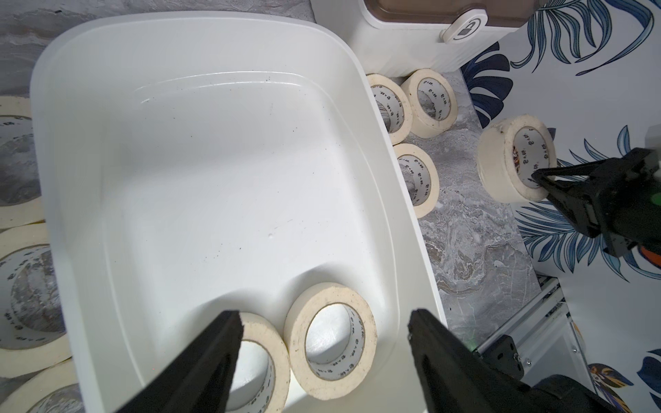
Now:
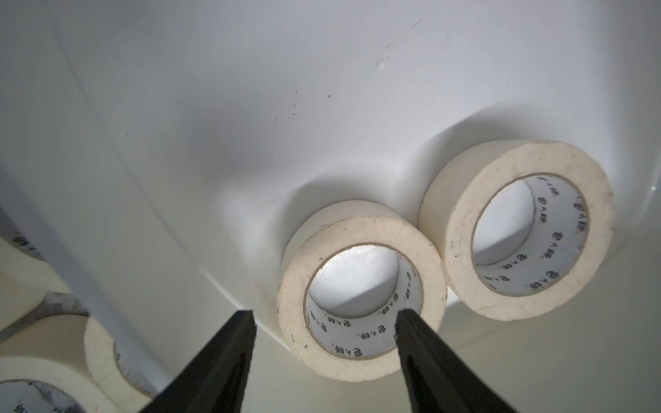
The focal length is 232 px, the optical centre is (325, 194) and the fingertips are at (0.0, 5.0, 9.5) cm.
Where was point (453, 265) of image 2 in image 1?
[294, 357]
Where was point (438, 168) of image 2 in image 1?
[297, 296]
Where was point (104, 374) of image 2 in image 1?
out of view
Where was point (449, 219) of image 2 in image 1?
[293, 326]
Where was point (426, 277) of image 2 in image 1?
[278, 366]
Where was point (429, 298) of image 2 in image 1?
[278, 381]
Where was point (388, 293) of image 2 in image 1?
[258, 387]
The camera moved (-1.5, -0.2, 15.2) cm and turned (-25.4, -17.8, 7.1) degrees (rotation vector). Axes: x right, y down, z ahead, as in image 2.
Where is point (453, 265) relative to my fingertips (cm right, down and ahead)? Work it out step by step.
In image 1: (294, 357)
Lens distortion: small
Corrected for the turn = (294, 357) rotated by (25.4, 17.8, -7.1) degrees = (378, 233)
Shift in x = 378 − 453 = -75 px
Pixels from centre = 378 − 325 = 53 px
Depth = (focal length × move right − pixels from centre × move ahead) / shift = (232 × (-1.5) − 53 × 15.2) / (-75) = (-348 − 805.6) / (-75) = -1153.6 / (-75) = 15.4 cm
Right of the camera ≈ 8.6 cm
Down from the camera ≈ 4.5 cm
Offset = (right, down, depth) − fingertips = (8.6, 4.5, 15.4) − (0.0, 5.0, 9.5) = (8.6, -0.5, 5.9) cm
Between the fingers? no
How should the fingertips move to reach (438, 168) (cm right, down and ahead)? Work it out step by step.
In image 1: (297, 296)
Lens distortion: small
Corrected for the turn = (297, 296) rotated by (25.4, 17.8, -7.1) degrees = (376, 186)
Shift in x = 376 − 438 = -62 px
Pixels from centre = 376 − 325 = 51 px
Depth = (focal length × move right − pixels from centre × move ahead) / shift = (232 × (-1.5) − 51 × 15.2) / (-62) = (-348 − 775.2) / (-62) = -1123.2 / (-62) = 18.1 cm
Right of the camera ≈ 8.9 cm
Down from the camera ≈ -1.9 cm
Offset = (right, down, depth) − fingertips = (8.9, -1.9, 18.1) − (0.0, 5.0, 9.5) = (8.9, -6.9, 8.6) cm
Between the fingers? no
